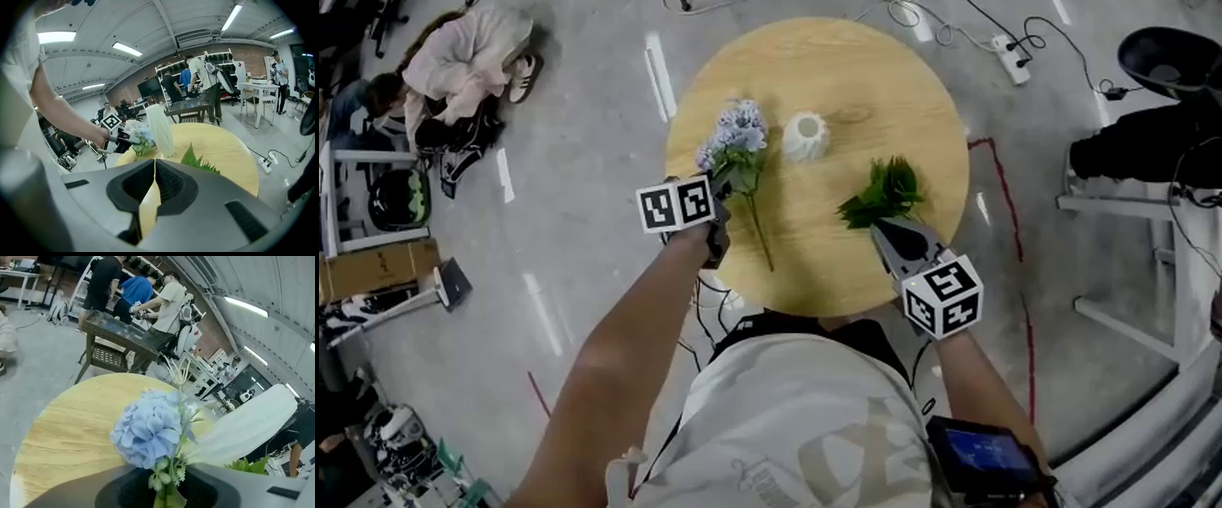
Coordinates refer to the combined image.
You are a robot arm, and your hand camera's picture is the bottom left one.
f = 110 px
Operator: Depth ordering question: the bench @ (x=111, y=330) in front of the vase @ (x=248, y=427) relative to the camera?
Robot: No
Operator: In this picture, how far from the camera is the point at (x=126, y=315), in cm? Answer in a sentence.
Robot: The camera is separated from the point at (x=126, y=315) by 240.3 centimetres.
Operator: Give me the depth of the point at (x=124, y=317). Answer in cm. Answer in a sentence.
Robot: The depth of the point at (x=124, y=317) is 242.6 centimetres.
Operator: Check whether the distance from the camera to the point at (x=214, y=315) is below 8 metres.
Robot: Yes
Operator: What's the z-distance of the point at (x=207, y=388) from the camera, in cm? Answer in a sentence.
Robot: The depth of the point at (x=207, y=388) is 215.2 centimetres.
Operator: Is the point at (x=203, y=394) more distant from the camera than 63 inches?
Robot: Yes
